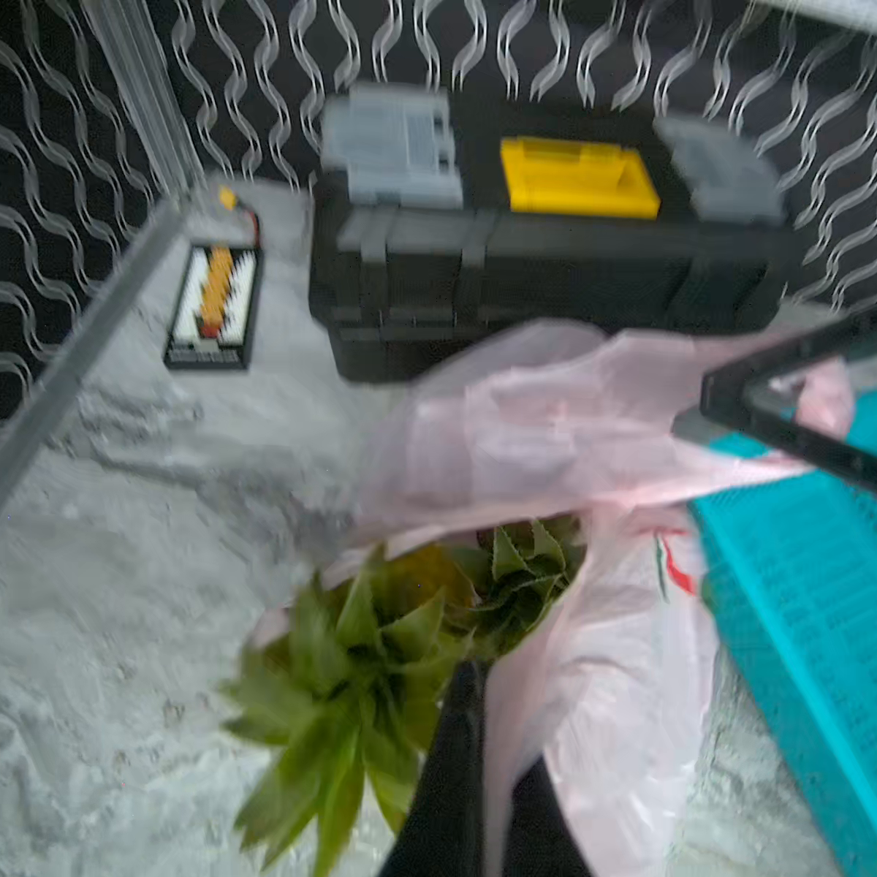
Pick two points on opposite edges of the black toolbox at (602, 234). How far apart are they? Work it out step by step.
True span ≈ 39.3 cm
Opposite edges: (313, 234), (790, 234)
Span in pixels = 790 - 313 = 477 px
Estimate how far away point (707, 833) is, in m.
0.350
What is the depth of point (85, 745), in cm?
31.7
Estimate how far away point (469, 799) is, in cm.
6.5
